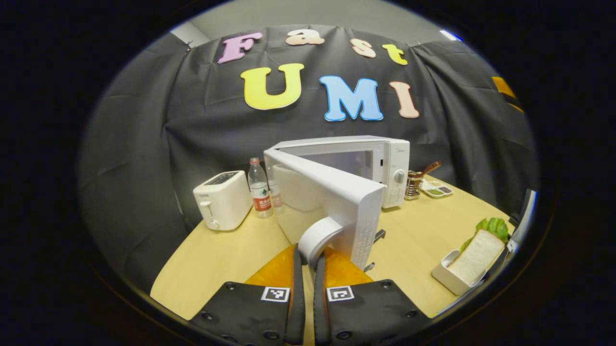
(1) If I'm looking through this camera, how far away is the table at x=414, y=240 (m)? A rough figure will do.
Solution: roughly 0.33 metres
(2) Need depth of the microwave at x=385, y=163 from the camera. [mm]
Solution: roughly 452 millimetres
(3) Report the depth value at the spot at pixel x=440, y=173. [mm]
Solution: roughly 849 millimetres
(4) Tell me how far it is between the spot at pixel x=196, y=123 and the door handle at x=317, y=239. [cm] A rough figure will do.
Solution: roughly 91 centimetres
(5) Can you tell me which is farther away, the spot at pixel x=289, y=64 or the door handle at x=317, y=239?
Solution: the spot at pixel x=289, y=64
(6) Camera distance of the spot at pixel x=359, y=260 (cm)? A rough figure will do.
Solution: roughly 13 centimetres
